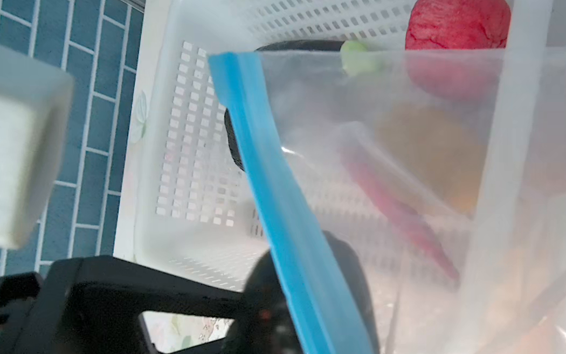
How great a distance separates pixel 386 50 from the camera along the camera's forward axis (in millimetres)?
309

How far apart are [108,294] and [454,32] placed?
0.723 ft

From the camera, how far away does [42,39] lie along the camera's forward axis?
714mm

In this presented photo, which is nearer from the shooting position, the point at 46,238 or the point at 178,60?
the point at 178,60

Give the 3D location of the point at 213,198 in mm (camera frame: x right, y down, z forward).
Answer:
(-71, 25, 426)

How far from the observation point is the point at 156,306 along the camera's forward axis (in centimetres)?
13.0

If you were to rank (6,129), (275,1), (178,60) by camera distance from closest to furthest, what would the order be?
(6,129) < (275,1) < (178,60)

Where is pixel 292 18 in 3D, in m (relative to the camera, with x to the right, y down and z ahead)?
(0.014, -0.134, 0.370)

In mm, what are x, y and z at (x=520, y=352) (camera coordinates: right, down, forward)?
(154, 106, 199)

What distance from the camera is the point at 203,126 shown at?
41.5 cm

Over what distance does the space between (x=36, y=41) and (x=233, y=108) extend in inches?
28.63

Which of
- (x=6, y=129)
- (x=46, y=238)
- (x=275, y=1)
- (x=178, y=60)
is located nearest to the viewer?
(x=6, y=129)

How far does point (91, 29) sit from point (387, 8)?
0.609 m

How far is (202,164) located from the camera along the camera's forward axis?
419mm

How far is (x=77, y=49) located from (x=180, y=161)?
442mm

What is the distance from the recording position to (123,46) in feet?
2.589

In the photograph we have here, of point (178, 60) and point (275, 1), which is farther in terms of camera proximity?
point (178, 60)

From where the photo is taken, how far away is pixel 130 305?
0.423 ft

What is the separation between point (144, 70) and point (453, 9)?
0.599 metres

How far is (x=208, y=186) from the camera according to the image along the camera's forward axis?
42.4 cm

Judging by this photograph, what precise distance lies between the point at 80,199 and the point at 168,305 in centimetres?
66.9

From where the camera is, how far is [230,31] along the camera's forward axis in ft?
1.377
